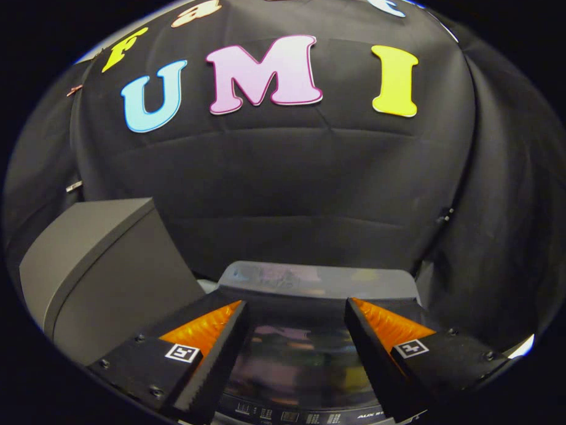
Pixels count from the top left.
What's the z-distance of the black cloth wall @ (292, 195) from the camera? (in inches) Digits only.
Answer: 27.5
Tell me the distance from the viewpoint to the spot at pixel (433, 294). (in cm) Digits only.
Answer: 73.4
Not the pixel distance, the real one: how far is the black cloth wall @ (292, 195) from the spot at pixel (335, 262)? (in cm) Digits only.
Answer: 41.6
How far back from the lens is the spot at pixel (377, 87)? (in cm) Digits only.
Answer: 45.5
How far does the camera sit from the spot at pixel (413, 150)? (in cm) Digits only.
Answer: 56.2
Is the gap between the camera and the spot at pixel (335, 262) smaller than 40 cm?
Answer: No
